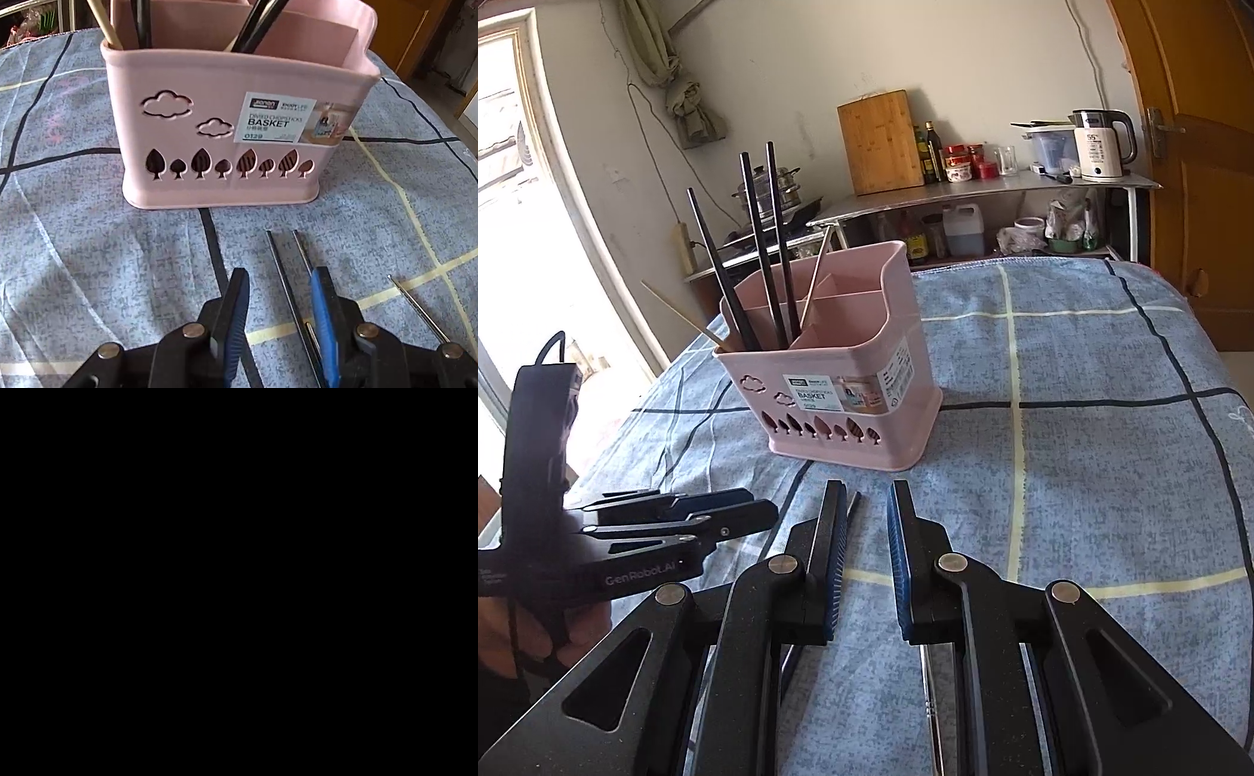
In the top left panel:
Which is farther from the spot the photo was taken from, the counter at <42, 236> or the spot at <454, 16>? the spot at <454, 16>
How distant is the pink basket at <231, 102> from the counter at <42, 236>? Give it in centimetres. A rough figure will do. 15 cm
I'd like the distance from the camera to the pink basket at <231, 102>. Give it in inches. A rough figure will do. 5 in
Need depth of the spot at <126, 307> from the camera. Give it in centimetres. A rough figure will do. 14 cm
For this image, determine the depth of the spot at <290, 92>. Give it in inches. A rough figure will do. 5 in
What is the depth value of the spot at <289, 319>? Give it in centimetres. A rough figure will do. 15 cm
